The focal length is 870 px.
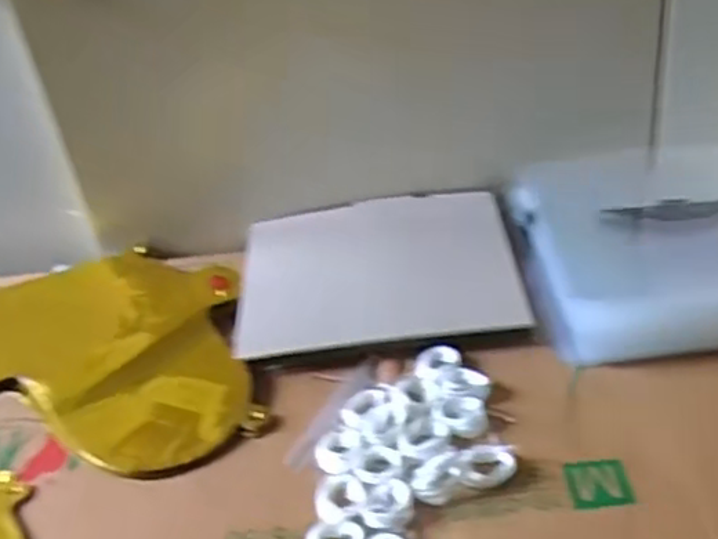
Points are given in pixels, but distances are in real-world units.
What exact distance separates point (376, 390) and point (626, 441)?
6.02 inches

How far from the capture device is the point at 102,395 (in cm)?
57.4

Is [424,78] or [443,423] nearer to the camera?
[443,423]

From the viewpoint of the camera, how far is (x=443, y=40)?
76.7cm

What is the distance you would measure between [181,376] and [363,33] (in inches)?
13.36

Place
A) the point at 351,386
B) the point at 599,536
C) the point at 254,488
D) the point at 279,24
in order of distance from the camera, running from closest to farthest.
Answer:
the point at 599,536
the point at 254,488
the point at 351,386
the point at 279,24

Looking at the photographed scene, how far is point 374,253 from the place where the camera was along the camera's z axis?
0.670m

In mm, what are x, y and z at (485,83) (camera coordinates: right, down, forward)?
(113, -166, 778)

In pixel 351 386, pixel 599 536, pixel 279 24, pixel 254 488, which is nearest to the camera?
pixel 599 536

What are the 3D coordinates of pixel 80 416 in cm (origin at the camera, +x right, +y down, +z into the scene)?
(-17.9, 9.5, 56.1)

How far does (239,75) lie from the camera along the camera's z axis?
70.3 centimetres

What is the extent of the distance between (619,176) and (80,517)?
0.477m

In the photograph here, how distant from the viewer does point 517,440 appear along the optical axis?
0.498m

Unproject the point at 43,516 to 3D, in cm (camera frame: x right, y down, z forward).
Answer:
(-18.1, 14.1, 50.1)

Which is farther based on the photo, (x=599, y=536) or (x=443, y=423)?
(x=443, y=423)

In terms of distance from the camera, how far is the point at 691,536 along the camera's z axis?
435 millimetres

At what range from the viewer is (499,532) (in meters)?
0.446

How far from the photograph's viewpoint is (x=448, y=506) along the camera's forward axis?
465 millimetres

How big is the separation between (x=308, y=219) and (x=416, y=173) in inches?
4.17

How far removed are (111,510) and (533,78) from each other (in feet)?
1.707

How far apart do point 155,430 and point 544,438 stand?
0.776 feet

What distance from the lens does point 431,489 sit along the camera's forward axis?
467 mm

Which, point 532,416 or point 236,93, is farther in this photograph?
point 236,93
